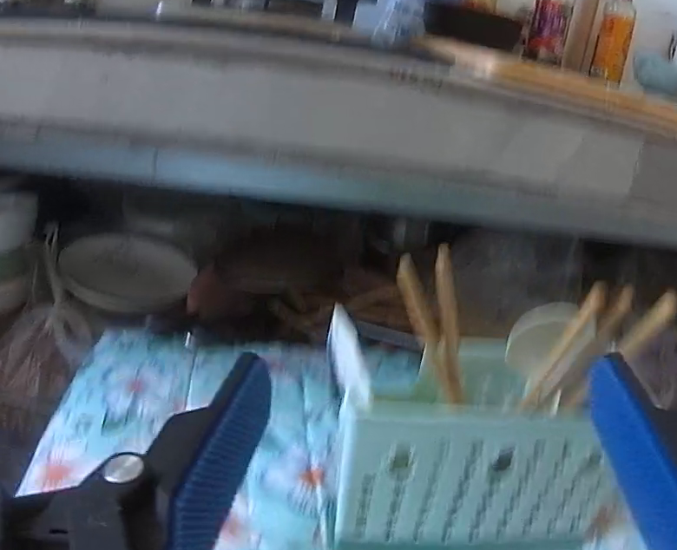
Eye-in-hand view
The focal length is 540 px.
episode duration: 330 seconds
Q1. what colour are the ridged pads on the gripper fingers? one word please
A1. blue

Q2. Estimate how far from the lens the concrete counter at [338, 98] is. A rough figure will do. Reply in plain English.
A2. Measured from the camera, the concrete counter at [338, 98] is 34 cm away.

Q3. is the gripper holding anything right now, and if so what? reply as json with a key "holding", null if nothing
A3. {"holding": null}

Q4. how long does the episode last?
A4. 330 seconds

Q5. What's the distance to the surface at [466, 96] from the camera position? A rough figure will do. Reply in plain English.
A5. The camera sees the surface at [466, 96] at a depth of 34 cm.

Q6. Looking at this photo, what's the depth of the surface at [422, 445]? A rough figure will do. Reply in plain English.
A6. The surface at [422, 445] has a depth from the camera of 28 cm.

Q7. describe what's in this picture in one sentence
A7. a gripper with two fingers is in front of a plastic utensil holder with chopsticks and other utensils, sitting on a flowery cloth below a grey counter, with bowls and clutter in the dark space behind.

